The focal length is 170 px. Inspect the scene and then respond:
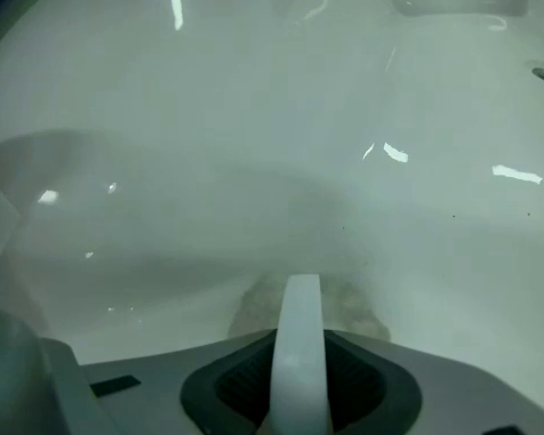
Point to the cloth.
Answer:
[253, 308]

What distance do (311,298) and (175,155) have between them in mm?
207

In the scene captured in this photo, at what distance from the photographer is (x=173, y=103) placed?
205mm

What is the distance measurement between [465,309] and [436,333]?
3.5cm

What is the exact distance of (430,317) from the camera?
9.1 centimetres

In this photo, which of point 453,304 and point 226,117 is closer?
point 453,304

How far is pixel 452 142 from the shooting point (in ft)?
0.44

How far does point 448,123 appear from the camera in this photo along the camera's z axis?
0.14m

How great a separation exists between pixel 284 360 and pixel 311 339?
0.02m

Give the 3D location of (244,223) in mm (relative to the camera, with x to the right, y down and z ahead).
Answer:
(-29, 6, 182)

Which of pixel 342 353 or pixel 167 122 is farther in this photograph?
pixel 167 122

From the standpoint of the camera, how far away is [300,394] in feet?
0.18

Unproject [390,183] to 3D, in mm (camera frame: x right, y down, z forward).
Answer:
(125, -41, 160)

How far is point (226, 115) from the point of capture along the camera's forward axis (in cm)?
21.2

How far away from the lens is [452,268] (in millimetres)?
95

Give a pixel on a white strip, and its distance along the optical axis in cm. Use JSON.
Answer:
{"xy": [298, 355], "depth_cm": 7.1}

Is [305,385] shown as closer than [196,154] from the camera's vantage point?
Yes

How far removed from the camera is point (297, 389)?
0.187ft

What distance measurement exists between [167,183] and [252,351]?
189 mm
